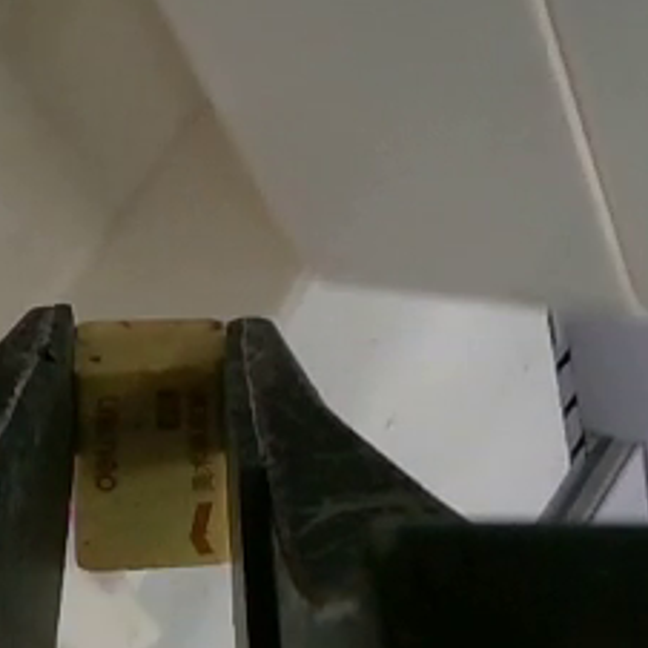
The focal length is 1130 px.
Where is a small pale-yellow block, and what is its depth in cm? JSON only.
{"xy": [153, 483], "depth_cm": 14.6}
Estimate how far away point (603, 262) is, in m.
0.214
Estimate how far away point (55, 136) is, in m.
0.301
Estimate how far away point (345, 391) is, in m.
0.422
